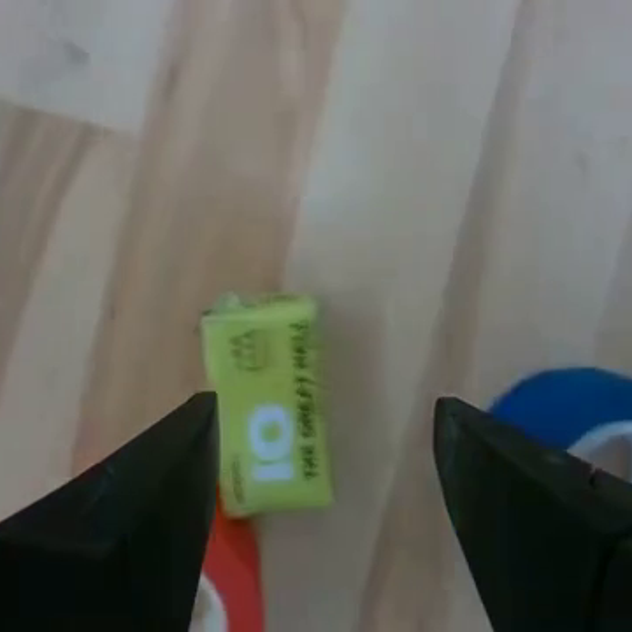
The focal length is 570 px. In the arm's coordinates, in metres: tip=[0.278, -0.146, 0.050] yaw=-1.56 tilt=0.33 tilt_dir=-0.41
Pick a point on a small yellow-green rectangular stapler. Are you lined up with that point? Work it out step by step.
Small yellow-green rectangular stapler: at (271, 408)
Going straight down, the gripper lands at: (299, 392)
Gap right in the image: about -0.008 m
Gap up in the image: about -0.004 m
Image right, in the arm's axes = (cos(yaw), sin(yaw)) = (cos(-1.56), sin(-1.56)) = (0.011, -1.000)
Image up, in the arm's axes = (-sin(yaw), cos(yaw)) = (1.000, 0.011)
Move = gap right * image right + gap up * image up = -0.008 * (0.011, -1.000) + (-0.004) * (1.000, 0.011) = (-0.004, 0.008) m
Goal = tip + move = (0.278, -0.146) + (-0.004, 0.008) = (0.274, -0.138) m
Length of the move = sqrt((-0.004)^2 + 0.008^2) = 0.009 m
Lined up (within 0.02 m)? 0.009 < 0.02, so yes
